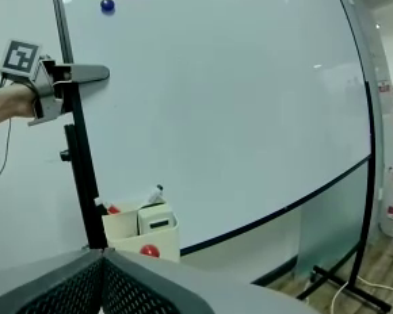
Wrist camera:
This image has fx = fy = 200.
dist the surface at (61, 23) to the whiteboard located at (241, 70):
0.411m
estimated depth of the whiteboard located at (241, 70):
0.494m
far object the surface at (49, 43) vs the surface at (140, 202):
the surface at (49, 43)
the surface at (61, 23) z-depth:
0.283m
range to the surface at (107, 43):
0.333m
